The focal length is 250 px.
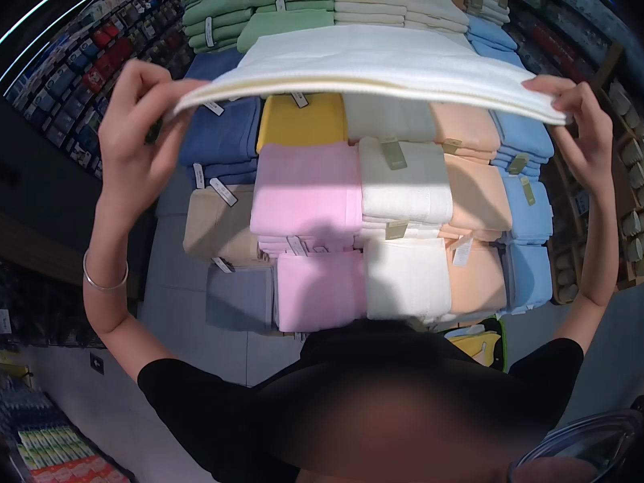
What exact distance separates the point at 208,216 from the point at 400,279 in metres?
0.451

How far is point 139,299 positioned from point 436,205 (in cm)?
205.9

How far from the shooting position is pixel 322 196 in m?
0.435

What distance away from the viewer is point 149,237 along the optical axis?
5.605 feet

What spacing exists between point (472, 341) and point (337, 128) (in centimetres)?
102.7

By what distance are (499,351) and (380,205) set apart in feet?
3.743

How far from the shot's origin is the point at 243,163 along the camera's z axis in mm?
521

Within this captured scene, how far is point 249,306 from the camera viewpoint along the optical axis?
634 millimetres

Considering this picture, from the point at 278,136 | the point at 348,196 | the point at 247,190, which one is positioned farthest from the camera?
the point at 247,190

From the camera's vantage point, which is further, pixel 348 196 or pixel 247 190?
pixel 247 190

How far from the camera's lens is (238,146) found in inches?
18.87

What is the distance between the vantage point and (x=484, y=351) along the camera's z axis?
0.917 meters

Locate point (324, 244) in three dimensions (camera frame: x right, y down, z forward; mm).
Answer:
(6, 7, 506)

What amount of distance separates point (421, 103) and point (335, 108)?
19.7 centimetres

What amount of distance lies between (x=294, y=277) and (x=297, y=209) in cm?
16.4

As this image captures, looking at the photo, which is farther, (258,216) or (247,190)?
(247,190)

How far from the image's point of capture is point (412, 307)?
0.464 meters

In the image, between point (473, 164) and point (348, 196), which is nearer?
point (348, 196)

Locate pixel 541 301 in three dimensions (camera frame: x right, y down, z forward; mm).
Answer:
(611, 166, 469)

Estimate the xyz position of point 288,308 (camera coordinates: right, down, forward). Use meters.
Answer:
(-0.071, 0.143, 0.512)

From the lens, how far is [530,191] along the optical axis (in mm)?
484

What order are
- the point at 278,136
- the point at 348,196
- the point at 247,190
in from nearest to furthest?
the point at 348,196, the point at 278,136, the point at 247,190

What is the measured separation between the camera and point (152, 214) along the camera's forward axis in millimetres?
1740
